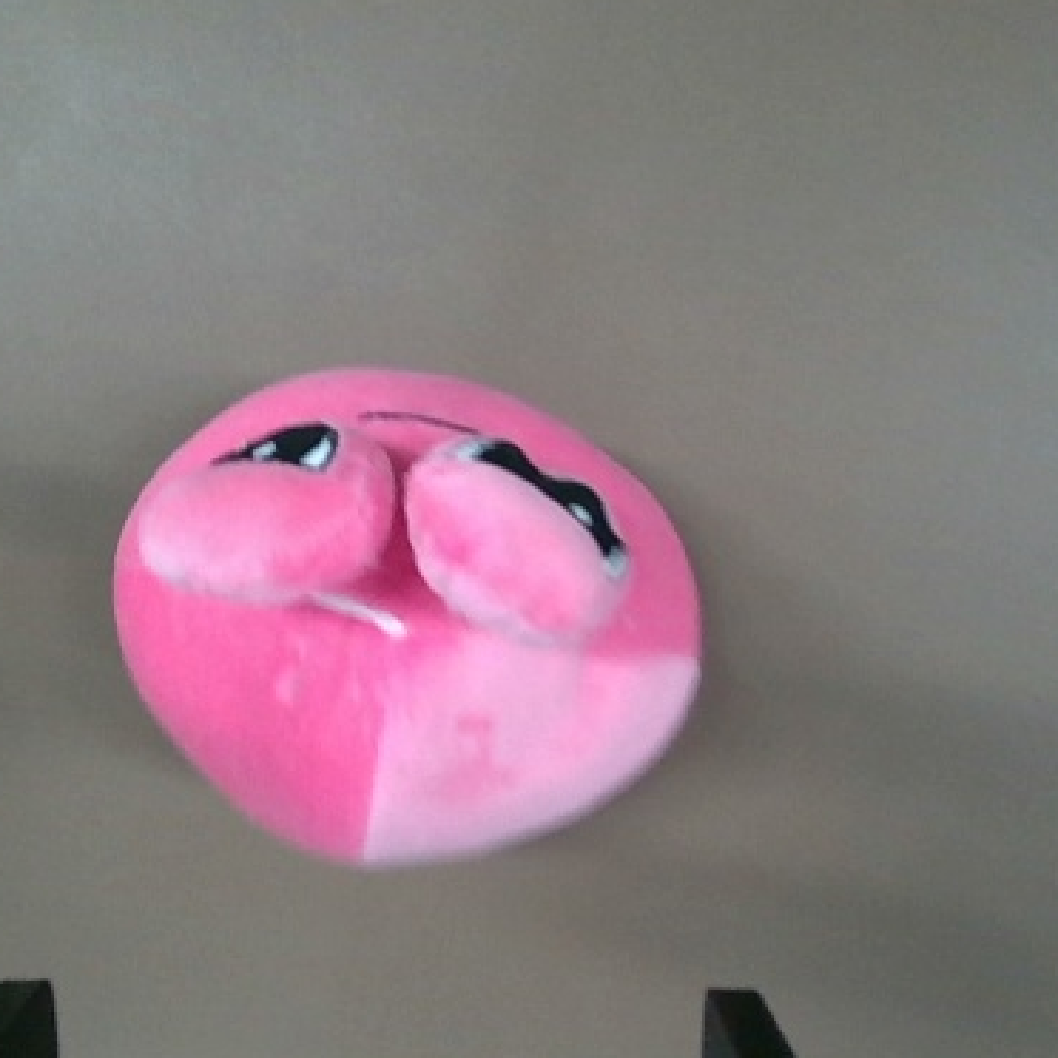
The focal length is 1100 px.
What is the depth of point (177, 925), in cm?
45.4
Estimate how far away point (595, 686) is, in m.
0.310
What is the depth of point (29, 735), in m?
0.443
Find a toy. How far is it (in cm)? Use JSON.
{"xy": [410, 612], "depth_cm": 27.2}
